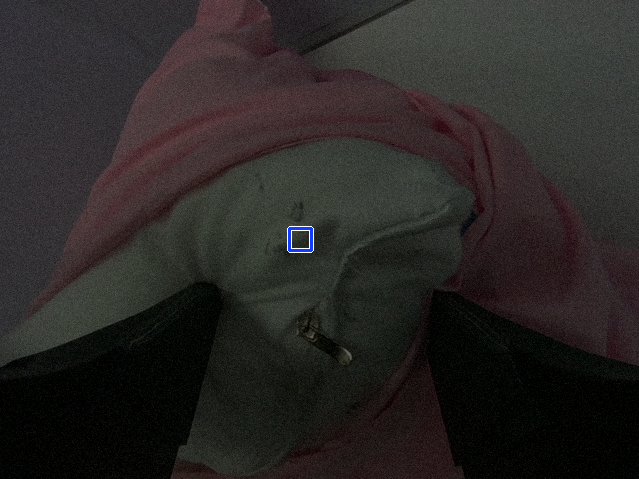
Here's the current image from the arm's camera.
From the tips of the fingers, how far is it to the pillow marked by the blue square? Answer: 4.4 centimeters
